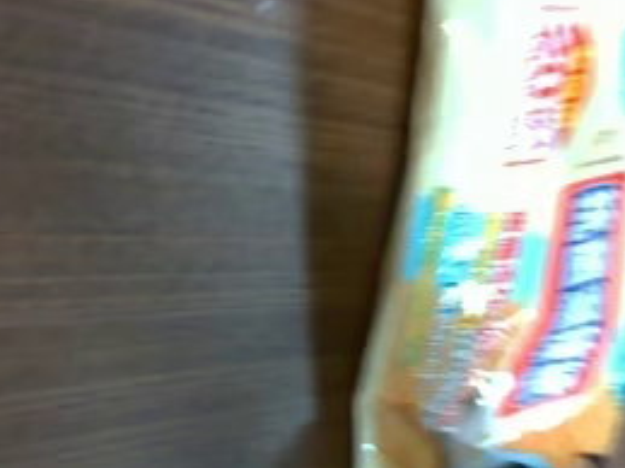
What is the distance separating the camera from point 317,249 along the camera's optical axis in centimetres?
20.9

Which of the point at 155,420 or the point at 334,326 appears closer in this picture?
the point at 155,420

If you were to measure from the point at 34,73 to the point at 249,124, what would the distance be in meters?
0.05

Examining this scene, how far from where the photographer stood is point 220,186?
0.19 meters

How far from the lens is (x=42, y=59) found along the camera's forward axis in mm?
155

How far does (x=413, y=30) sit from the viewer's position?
0.680 ft

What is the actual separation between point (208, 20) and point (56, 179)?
0.148ft

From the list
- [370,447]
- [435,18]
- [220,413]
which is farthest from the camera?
[370,447]

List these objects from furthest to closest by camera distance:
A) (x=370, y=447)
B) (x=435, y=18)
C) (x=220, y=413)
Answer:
(x=370, y=447), (x=220, y=413), (x=435, y=18)

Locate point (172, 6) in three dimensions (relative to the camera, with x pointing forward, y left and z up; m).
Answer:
(0.167, 0.027, 0.046)

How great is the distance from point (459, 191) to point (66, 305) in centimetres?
9.5

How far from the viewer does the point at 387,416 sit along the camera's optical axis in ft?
0.73

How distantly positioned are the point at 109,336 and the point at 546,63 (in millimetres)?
124

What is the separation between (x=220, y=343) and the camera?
19.9 cm

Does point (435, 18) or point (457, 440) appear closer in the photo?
point (435, 18)

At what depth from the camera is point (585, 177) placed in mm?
219

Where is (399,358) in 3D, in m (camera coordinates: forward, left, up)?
(0.216, -0.025, -0.035)

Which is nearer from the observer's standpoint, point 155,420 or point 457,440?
point 155,420

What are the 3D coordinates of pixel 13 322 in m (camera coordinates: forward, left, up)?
(0.166, 0.058, -0.018)

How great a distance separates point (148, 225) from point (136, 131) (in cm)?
2.1

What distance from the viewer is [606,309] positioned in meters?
0.24

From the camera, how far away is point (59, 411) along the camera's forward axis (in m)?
0.18

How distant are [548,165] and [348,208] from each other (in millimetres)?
56
